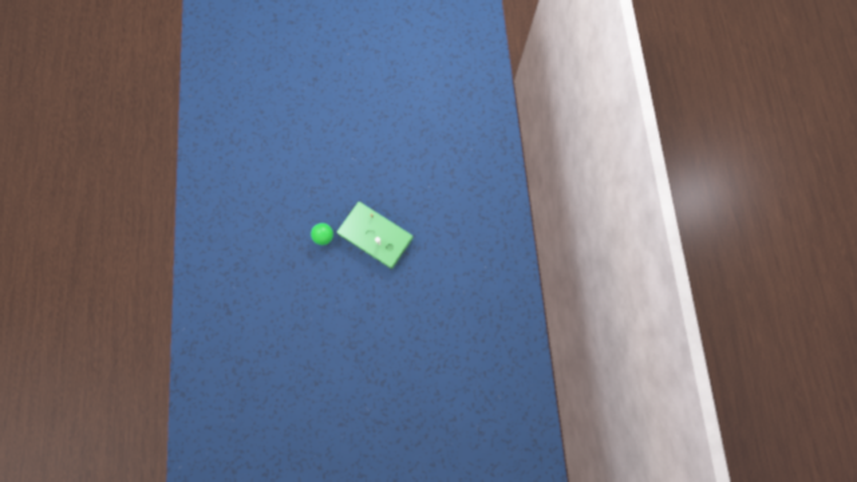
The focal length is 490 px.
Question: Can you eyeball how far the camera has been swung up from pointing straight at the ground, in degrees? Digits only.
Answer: 13

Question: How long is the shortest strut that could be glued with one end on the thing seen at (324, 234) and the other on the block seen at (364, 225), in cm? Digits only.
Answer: 0.9

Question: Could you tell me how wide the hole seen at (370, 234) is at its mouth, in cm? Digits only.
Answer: 2.1

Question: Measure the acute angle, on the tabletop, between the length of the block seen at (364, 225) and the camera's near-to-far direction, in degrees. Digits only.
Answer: 56

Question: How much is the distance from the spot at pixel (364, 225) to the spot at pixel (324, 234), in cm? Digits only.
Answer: 8.2

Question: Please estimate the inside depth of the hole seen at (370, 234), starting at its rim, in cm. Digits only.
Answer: 0.5

